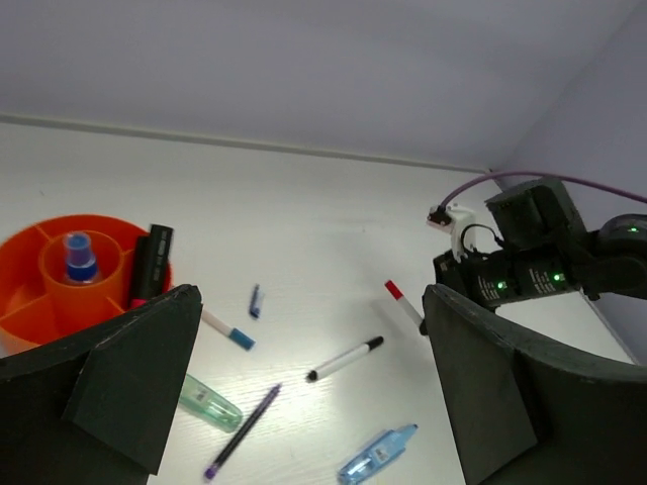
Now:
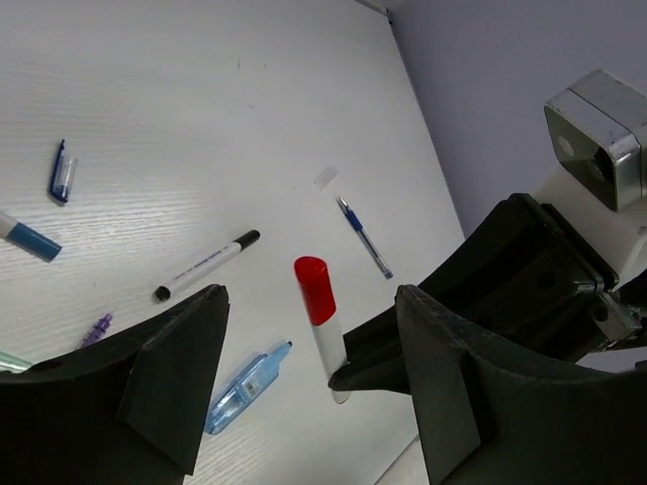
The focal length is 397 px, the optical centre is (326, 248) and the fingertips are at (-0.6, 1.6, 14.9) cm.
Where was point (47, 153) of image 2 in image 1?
[249, 292]
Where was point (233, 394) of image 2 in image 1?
[367, 461]
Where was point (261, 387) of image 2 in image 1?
[389, 455]
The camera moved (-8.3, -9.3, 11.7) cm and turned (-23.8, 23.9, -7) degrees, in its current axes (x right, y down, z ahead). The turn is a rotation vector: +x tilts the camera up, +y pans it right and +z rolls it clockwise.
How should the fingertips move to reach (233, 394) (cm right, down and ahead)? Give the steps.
Match in image 1: (367, 461)
Lens distortion: small
Without the rotation = (367, 461) rotated by (23.8, -23.9, 7) degrees = (185, 276)
Parallax in y = 276 - 394 = -118 px
Pixels from centre = 276 - 248 = 28 px
Depth = (focal length · move down - pixels from centre · move ahead) / parallax = (397 · (-9.3) - 28 · 11.7) / (-118) = (-3692.1 - 327.6) / (-118) = -4019.7 / (-118) = 34.1 cm
Right of the camera = (x - centre x) · depth / focal length = (233 - 326) · 34.1 / 397 = -8.0 cm
Down from the camera = (y - centre y) · depth / focal length = (394 - 248) · 34.1 / 397 = 12.5 cm
Offset = (right, down, depth) - fingertips = (-8.0, 12.5, 34.1) - (-0.6, 1.6, 14.9) = (-7.4, 10.9, 19.2) cm
Is that point where the fingertips would close? no
